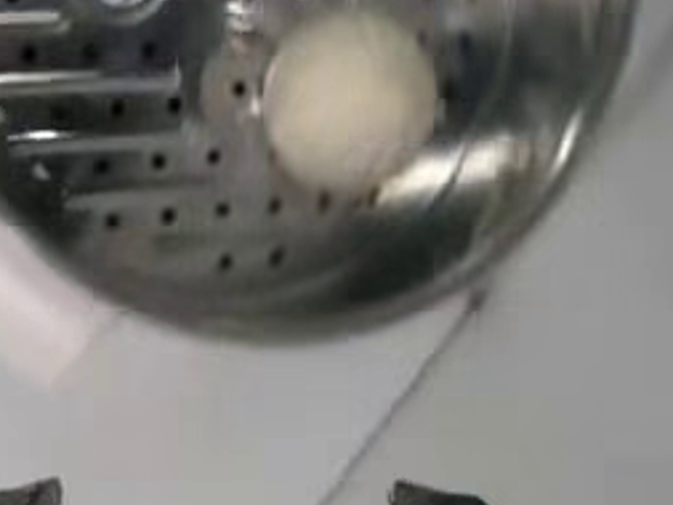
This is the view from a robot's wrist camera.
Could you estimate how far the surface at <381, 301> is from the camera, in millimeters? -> The surface at <381, 301> sits about 344 mm away.
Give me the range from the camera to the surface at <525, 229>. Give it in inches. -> It's roughly 14.0 in from the lens.
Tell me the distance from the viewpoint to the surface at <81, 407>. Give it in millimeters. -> 490 mm from the camera.
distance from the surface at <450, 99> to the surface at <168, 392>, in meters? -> They're about 0.243 m apart.
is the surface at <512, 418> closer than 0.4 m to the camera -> no
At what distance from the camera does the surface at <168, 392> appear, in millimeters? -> Depth: 515 mm.
